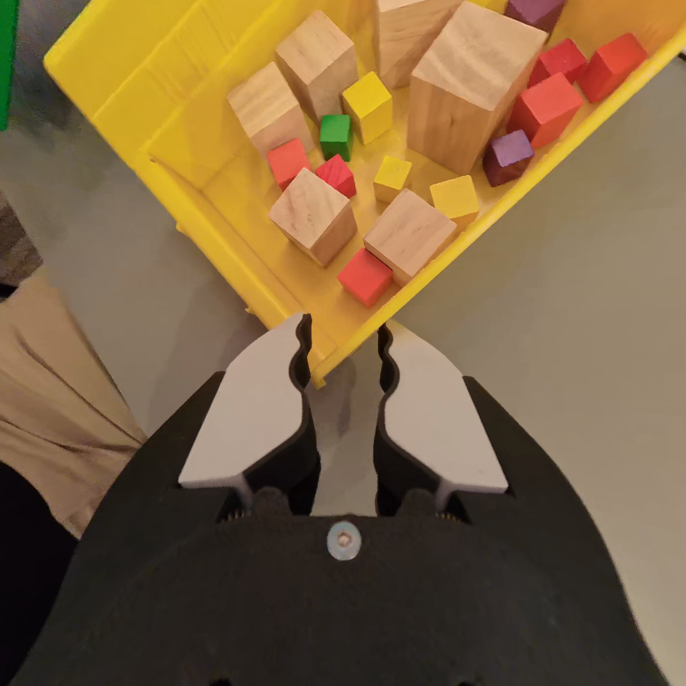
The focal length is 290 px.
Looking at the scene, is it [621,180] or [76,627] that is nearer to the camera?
[76,627]

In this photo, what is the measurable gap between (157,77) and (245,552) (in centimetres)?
23.1

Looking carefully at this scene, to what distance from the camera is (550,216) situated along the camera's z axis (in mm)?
191

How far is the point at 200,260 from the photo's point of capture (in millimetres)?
235

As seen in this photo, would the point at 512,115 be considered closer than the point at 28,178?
Yes

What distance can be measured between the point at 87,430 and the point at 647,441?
448mm

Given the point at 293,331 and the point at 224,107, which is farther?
the point at 224,107

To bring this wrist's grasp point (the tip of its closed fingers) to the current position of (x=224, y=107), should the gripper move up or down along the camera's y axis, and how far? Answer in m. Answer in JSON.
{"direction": "up", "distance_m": 0.146}

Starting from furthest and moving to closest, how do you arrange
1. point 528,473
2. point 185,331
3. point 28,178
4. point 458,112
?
1. point 28,178
2. point 185,331
3. point 458,112
4. point 528,473

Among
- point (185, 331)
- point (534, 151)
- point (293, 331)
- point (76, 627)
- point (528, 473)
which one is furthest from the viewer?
point (185, 331)

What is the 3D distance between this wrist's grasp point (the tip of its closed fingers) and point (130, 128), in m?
0.17

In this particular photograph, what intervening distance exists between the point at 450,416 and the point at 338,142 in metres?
0.19

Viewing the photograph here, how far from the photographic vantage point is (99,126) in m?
0.16

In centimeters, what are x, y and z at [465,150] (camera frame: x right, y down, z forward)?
(7.3, -11.5, 17.1)

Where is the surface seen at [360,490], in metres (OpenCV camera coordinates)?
(0.012, 0.100, 0.196)

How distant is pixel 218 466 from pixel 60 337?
321mm

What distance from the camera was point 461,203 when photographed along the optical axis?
0.17m

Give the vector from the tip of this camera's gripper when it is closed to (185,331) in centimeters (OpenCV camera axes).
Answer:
(-12.7, 0.0, 8.8)

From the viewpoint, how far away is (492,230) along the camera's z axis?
0.20 meters

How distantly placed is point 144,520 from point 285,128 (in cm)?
21.1

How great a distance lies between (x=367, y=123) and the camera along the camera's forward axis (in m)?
0.19

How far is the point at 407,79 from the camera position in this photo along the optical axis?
0.20 meters

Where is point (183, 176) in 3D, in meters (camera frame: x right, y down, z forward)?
(-0.113, -0.119, 0.205)

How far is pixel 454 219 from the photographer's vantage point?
167 millimetres

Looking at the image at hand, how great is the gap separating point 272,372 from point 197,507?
0.138ft

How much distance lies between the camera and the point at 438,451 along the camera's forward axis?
0.07 meters

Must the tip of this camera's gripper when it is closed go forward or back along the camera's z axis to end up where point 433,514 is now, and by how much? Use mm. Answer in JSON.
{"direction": "back", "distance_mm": 87}
